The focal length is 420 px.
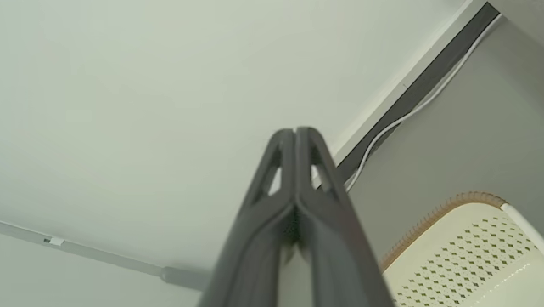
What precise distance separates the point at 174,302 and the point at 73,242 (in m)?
0.241

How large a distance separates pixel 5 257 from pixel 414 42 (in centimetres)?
82.2

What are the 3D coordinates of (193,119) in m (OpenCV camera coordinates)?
(-0.134, -0.059, 0.735)

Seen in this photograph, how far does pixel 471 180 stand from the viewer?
0.593 meters

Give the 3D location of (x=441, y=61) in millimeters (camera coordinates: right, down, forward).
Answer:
(287, -153, 685)

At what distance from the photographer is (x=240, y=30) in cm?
63.6

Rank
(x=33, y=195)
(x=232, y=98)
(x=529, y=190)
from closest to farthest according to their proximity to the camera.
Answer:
(x=529, y=190)
(x=232, y=98)
(x=33, y=195)

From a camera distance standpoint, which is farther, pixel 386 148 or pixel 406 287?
pixel 386 148

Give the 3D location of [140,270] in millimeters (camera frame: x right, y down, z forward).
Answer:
(-276, 246, 925)

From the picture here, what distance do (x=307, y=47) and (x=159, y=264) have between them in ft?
1.933

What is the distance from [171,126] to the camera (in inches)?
29.13

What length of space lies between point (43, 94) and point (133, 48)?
0.172 meters

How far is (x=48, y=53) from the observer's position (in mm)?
629

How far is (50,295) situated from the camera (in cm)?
79.3

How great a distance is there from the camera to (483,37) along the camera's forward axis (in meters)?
0.655

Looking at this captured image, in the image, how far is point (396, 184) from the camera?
28.30 inches

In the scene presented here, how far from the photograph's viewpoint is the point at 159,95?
69.9 centimetres

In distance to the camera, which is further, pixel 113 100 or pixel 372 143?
pixel 372 143

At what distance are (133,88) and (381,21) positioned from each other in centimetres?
41.5

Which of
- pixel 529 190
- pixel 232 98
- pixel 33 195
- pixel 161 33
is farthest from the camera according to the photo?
pixel 33 195

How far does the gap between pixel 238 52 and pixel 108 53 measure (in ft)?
0.661

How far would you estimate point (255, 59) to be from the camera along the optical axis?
0.673m
